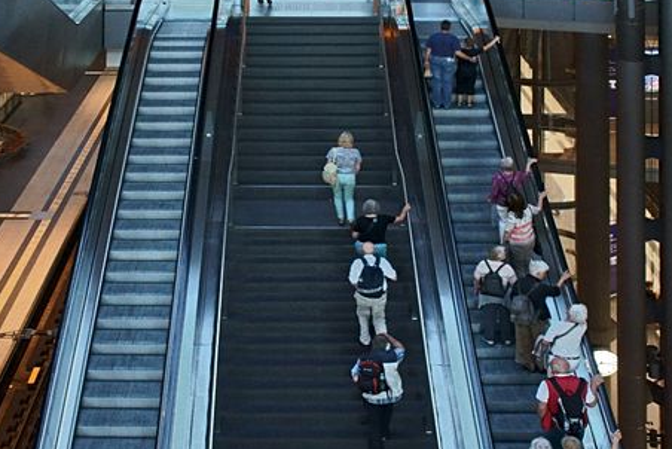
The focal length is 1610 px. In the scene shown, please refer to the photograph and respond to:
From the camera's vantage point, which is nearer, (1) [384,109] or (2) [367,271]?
(2) [367,271]

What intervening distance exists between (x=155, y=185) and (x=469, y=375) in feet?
20.9

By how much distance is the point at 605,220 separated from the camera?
29186 mm

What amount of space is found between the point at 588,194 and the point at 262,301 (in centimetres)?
1415

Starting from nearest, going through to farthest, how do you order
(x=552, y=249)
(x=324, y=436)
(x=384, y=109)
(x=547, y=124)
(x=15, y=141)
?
1. (x=324, y=436)
2. (x=552, y=249)
3. (x=384, y=109)
4. (x=547, y=124)
5. (x=15, y=141)

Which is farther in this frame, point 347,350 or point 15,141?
point 15,141

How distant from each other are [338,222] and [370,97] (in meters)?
3.95

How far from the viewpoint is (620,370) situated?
71.3 ft

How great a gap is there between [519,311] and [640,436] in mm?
7609

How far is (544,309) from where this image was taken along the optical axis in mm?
15147

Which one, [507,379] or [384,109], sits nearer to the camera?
[507,379]

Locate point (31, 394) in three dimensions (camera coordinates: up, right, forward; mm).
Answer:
(-2698, -4818, 25457)

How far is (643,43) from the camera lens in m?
21.4

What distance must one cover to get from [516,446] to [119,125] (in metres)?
8.32

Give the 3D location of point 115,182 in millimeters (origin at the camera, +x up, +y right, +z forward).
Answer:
(504, -2625, 19135)

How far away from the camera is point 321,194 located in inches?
741

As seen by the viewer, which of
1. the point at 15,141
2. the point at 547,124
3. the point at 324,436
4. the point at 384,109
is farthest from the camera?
the point at 15,141

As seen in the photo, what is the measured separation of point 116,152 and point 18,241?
1456 centimetres

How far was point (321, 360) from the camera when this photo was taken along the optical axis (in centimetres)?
1542

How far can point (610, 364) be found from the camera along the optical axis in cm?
2016

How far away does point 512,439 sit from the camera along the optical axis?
14.3 m

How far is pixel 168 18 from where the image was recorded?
2555 centimetres

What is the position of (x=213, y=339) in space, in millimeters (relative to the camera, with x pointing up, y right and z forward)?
(-1091, -1161, 15238)
